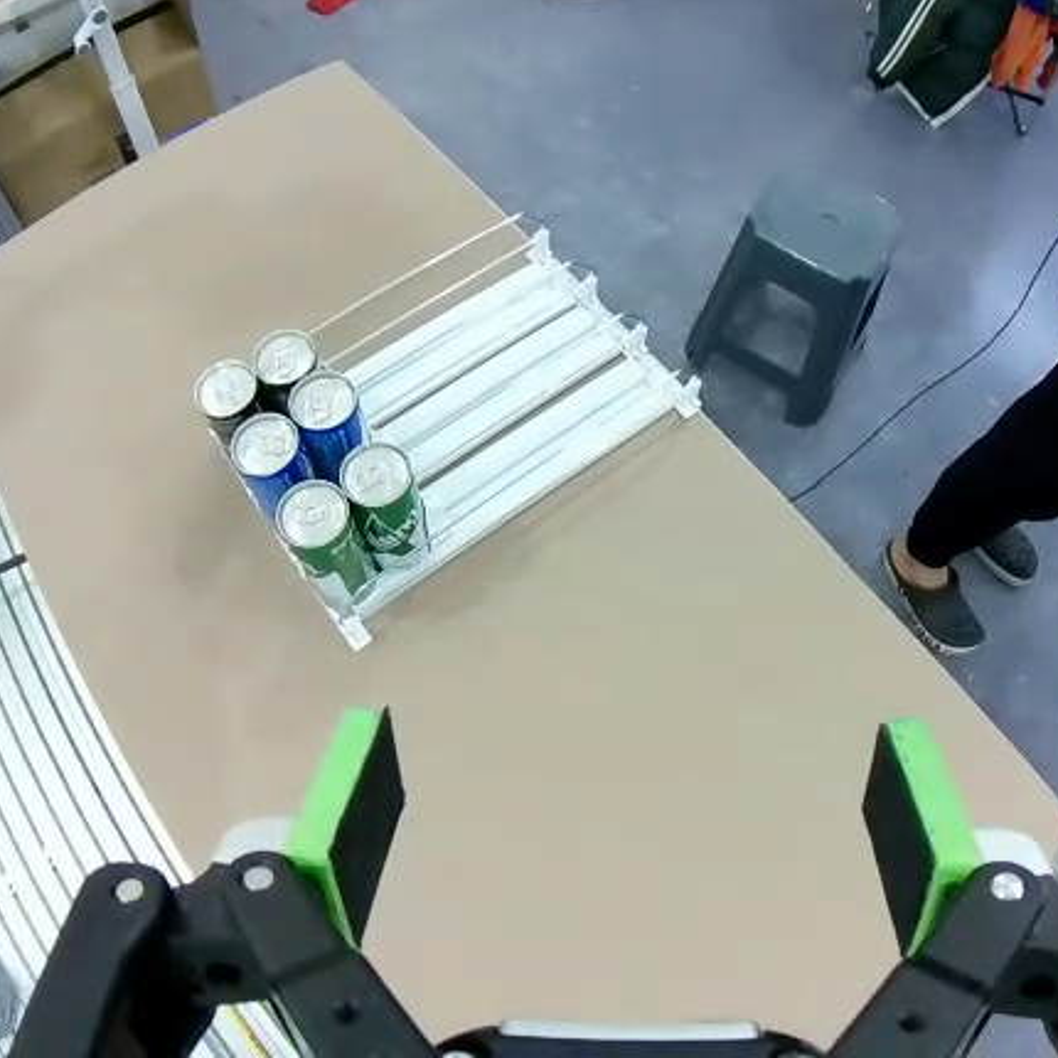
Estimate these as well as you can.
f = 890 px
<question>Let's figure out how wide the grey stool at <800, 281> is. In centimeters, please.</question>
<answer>approximately 29 cm</answer>
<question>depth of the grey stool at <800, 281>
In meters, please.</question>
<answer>approximately 1.57 m</answer>
